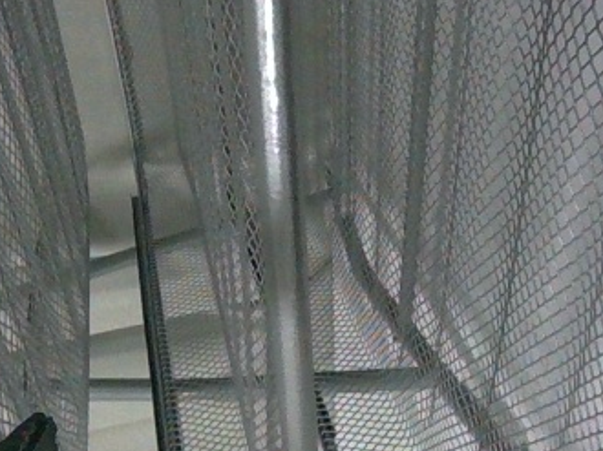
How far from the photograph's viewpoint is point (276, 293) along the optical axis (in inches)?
4.57

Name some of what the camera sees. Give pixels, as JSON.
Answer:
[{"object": "rack", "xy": [284, 172]}]

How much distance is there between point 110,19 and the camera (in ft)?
1.323

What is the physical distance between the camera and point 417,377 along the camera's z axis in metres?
0.261

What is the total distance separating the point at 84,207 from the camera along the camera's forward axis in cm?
38.5

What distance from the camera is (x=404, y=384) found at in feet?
0.857

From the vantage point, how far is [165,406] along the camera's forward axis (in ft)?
0.946
